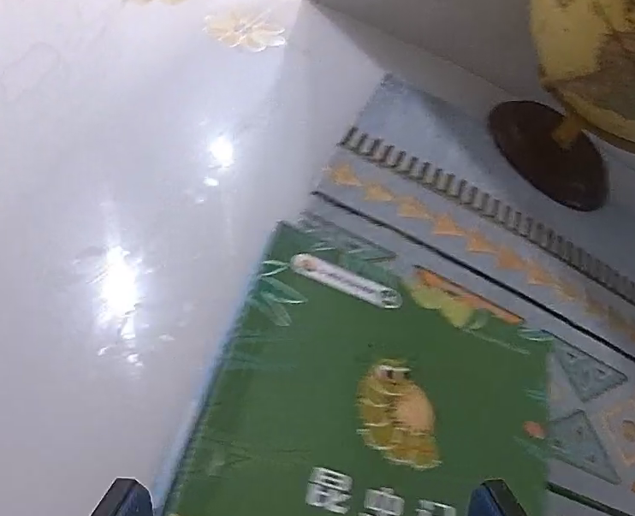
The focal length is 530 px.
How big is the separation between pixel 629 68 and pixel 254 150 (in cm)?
27.1

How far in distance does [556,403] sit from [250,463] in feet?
0.694

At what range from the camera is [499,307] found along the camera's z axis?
335mm

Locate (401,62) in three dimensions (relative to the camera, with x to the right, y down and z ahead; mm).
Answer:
(83, -198, 499)

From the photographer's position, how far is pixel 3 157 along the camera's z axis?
308 mm

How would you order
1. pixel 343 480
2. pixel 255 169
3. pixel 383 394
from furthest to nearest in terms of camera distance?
pixel 255 169
pixel 383 394
pixel 343 480

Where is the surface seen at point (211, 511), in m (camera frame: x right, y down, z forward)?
(-0.040, 0.094, 0.177)

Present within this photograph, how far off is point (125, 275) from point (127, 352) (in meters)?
0.047

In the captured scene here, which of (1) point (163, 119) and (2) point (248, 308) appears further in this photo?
(1) point (163, 119)

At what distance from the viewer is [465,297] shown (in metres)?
0.331

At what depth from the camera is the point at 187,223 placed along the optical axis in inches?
12.15

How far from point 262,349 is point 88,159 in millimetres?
193

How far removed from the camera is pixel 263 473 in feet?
0.631

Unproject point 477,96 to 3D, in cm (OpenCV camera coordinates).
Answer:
(16.0, -16.9, 50.3)

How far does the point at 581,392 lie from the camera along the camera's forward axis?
31.4 centimetres

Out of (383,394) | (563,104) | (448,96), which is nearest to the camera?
(383,394)

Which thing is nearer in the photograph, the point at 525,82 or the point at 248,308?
the point at 248,308

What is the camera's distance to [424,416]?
0.228m

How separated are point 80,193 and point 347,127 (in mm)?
207

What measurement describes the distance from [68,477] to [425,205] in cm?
28.9

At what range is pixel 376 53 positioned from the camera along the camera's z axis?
0.497 meters

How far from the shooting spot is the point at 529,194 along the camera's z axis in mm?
425

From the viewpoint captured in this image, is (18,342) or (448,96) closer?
(18,342)
